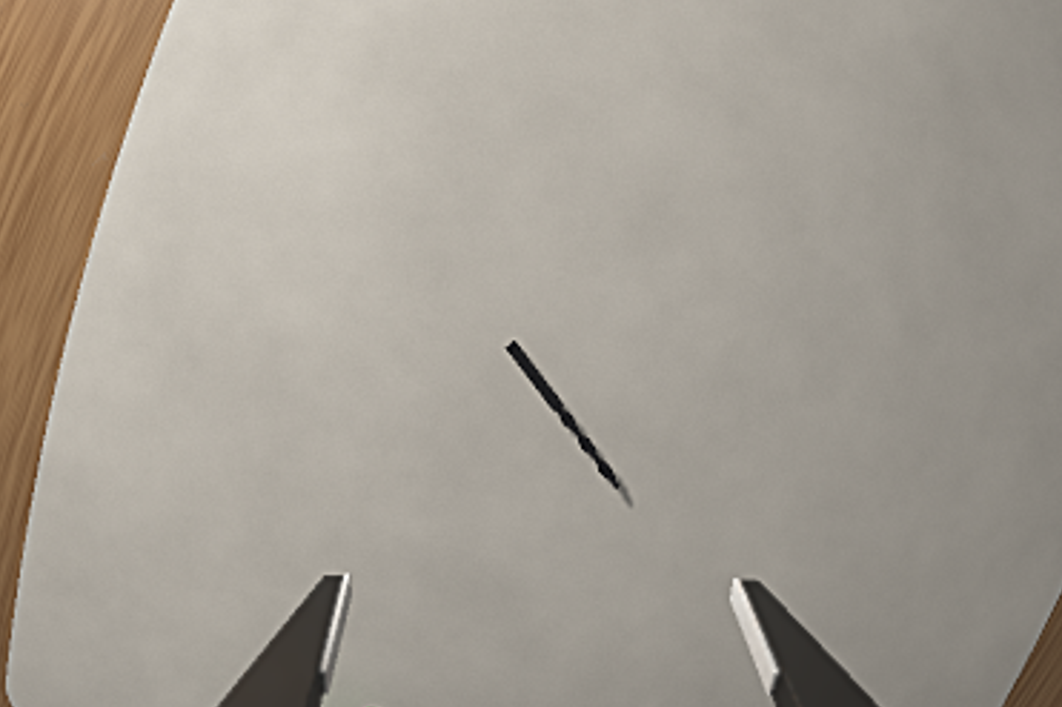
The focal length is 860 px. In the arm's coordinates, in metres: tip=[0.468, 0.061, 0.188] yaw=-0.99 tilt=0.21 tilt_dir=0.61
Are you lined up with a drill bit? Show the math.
Drill bit: at (559, 407)
Going straight down, the gripper lands at: (515, 407)
Gap right in the picture ~ 0.014 m
Gap up in the picture ~ 0.001 m
Picture right, in the arm's axes = (cos(yaw), sin(yaw)) = (cos(-0.99), sin(-0.99)) = (0.549, -0.836)
Picture up, in the arm's axes = (-sin(yaw), cos(yaw)) = (0.836, 0.549)
Move = gap right * picture right + gap up * picture up = 0.014 * (0.549, -0.836) + 0.001 * (0.836, 0.549) = (0.009, -0.011) m
Goal = tip + move = (0.468, 0.061) + (0.009, -0.011) = (0.477, 0.050) m
Length of the move = sqrt(0.009**2 + (-0.011)**2) = 0.014 m
Lined up (within 0.02 m)? 0.014 < 0.02, so yes
